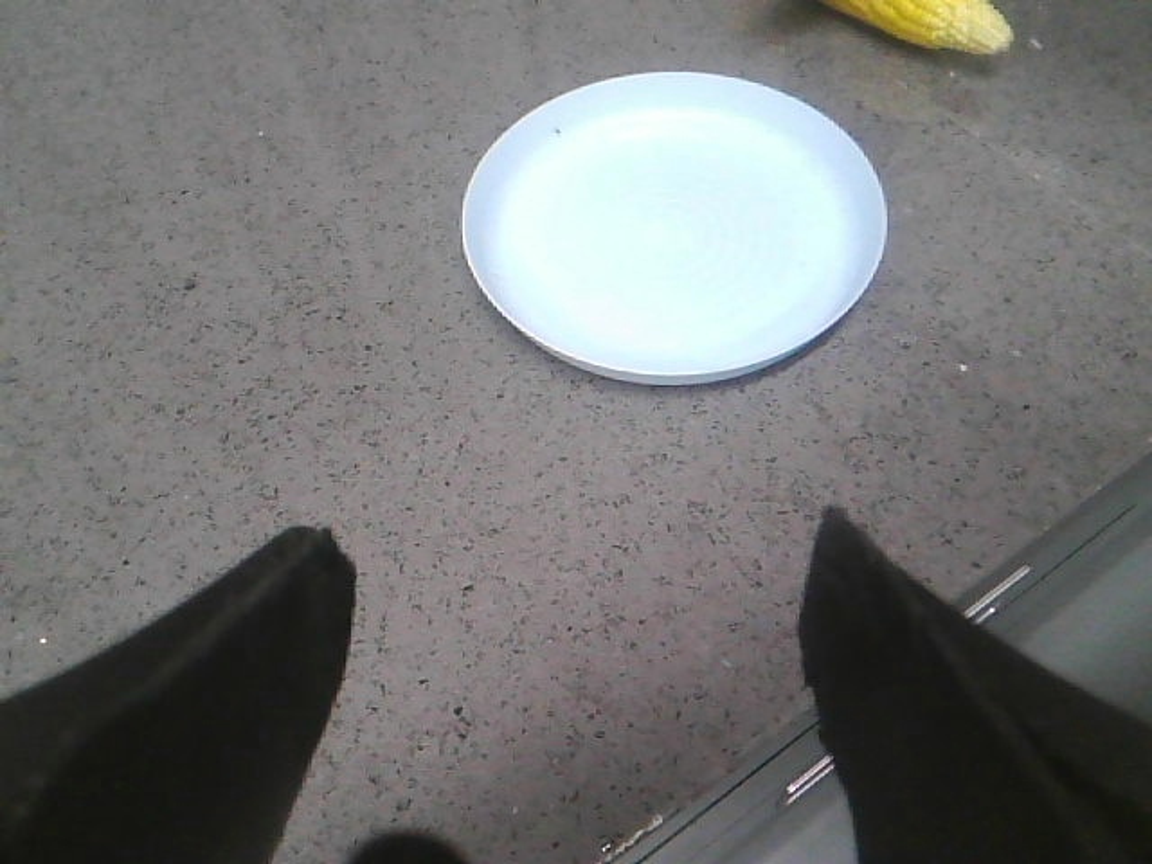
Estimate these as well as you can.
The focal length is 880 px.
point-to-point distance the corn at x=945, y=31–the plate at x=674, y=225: 17.6 centimeters
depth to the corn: 43.9 centimeters
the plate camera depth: 40.1 centimeters
